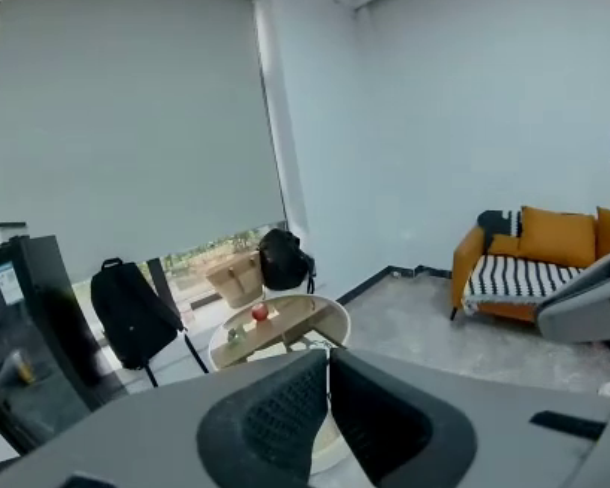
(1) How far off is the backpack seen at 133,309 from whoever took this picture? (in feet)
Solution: around 3.2 feet
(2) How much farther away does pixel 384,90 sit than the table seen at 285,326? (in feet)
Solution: around 2.7 feet
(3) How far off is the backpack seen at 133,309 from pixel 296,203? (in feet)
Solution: around 3.8 feet
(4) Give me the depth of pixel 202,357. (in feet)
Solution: around 3.8 feet
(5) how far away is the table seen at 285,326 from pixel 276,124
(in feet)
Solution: around 4.4 feet
